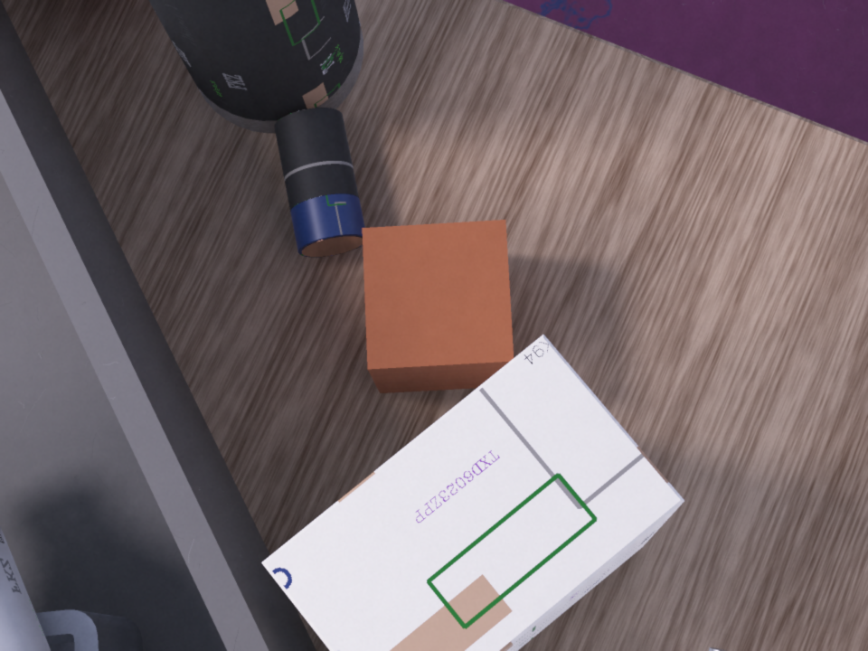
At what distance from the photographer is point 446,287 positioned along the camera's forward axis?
573 mm

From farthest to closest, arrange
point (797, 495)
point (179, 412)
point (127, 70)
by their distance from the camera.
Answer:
point (127, 70) > point (797, 495) > point (179, 412)

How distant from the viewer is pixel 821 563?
0.597 m

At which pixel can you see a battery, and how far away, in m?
(320, 182), 0.608 m

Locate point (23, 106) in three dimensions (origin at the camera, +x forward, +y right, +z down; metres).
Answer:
(0.557, -0.137, -0.073)

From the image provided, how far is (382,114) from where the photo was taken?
64.0cm

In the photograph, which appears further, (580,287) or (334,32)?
(580,287)

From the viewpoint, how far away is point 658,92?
636mm

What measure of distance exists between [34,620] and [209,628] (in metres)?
0.096

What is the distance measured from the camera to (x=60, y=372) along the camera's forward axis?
0.623 m

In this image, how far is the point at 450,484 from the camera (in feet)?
1.462

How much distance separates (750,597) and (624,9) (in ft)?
3.112

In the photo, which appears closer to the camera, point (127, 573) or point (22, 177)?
point (22, 177)

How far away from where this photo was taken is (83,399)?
24.41 inches

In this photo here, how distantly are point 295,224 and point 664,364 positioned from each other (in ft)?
0.475

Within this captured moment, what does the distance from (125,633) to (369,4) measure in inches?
10.04

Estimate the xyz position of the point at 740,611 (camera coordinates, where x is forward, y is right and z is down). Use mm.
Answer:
(595, 109, 102)

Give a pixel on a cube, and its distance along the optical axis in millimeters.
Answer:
(437,305), 572 millimeters

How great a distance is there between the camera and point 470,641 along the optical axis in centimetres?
43.7
